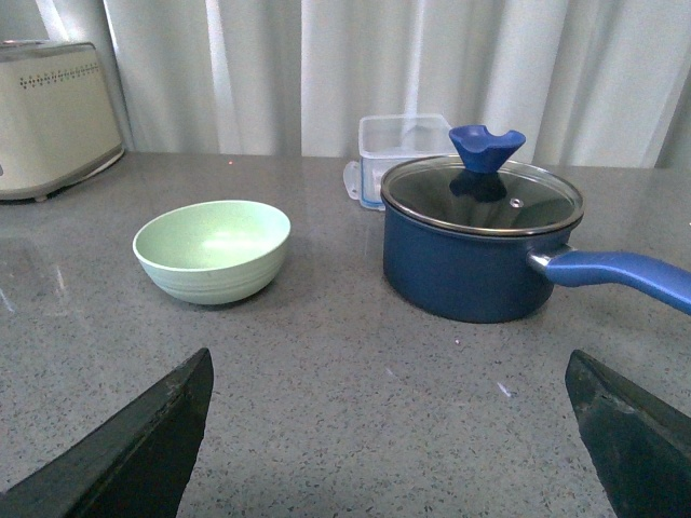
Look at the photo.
Tell me the distance from the camera to the long handle. No need to be exact. Tell me briefly.
Answer: 26 centimetres or so.
Tell me if the green bowl is wider than 5 centimetres.
Answer: Yes.
The green bowl @ (213,251) from the long handle @ (621,275), distance? No need to be exact. Answer in a sentence.
Answer: It comes to 35 centimetres.
